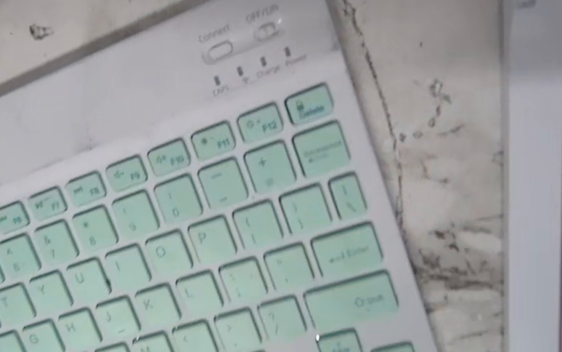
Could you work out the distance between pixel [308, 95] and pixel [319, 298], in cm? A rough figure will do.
7 centimetres

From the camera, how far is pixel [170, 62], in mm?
164 millimetres

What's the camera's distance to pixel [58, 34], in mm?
160 millimetres

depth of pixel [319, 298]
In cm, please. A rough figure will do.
19 centimetres

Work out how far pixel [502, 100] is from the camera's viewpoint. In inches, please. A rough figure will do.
7 inches

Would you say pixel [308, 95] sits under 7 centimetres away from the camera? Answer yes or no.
no

